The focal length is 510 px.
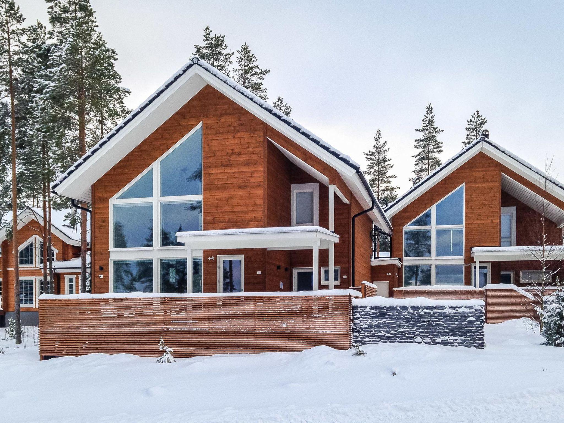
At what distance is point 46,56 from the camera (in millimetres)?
23125

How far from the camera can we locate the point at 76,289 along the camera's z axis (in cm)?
2656

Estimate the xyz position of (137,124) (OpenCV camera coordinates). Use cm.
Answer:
(-388, -234, 1379)

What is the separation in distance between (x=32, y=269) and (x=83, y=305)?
16.8 meters

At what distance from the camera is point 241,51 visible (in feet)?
106

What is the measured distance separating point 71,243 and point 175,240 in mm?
15360

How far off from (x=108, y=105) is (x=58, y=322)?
39.5 feet

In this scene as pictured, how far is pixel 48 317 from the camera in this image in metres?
12.6

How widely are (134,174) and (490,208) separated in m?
13.5

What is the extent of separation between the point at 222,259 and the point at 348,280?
3890 millimetres

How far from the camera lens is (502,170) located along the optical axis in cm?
1992

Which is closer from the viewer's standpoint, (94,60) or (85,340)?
(85,340)

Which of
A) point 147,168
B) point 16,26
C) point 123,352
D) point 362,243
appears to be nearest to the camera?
point 123,352

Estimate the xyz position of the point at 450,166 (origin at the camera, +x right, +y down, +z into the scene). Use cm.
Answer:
(662, -178, 2012)

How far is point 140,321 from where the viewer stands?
40.0 ft

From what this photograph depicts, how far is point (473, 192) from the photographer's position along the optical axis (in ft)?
66.4

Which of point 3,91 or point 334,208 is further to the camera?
point 3,91

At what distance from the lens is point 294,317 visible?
11281 mm

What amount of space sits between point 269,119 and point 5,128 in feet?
47.9

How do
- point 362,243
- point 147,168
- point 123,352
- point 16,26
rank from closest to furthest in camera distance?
point 123,352 → point 147,168 → point 362,243 → point 16,26

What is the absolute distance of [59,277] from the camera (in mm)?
26703

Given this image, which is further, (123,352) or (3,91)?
(3,91)

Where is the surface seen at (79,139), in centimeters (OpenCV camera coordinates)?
(-876, -310, 2216)
